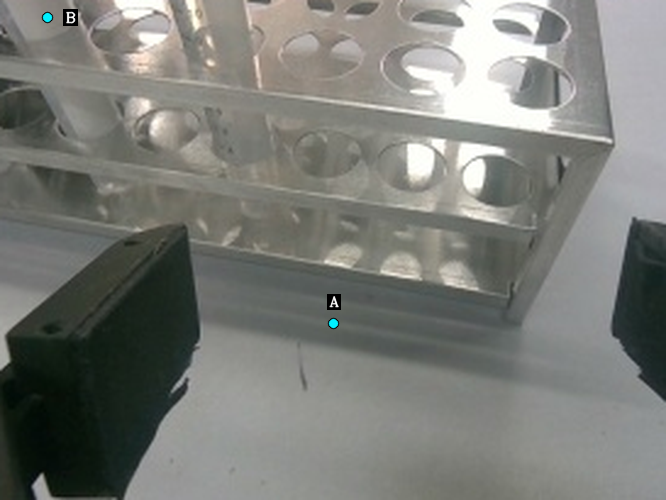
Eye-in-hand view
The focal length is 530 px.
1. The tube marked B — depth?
About 125 millimeters
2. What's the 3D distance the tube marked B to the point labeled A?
About 106 millimeters
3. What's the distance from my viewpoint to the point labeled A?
About 162 millimeters
